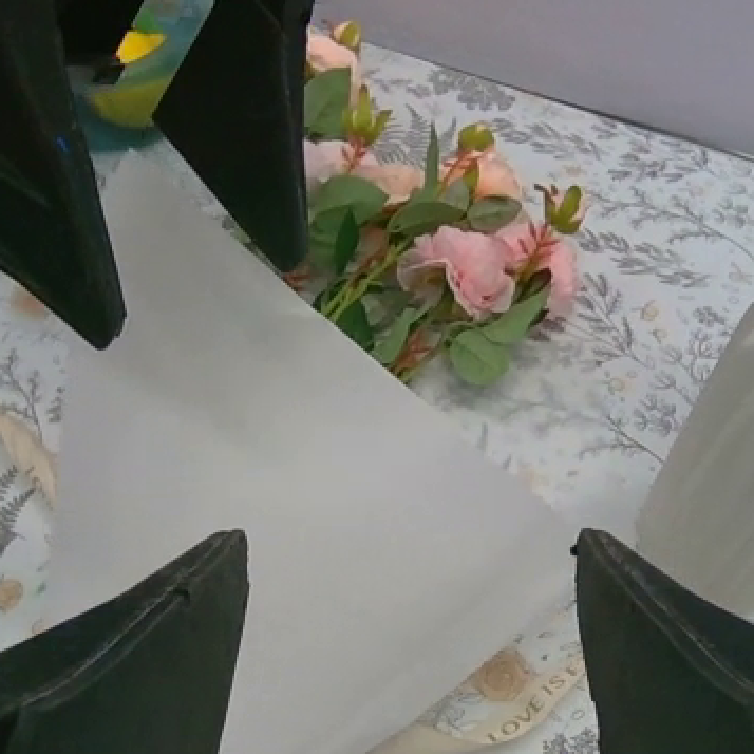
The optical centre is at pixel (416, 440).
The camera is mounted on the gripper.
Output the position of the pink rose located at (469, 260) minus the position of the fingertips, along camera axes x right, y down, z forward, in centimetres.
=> (3.4, -12.9, 35.7)
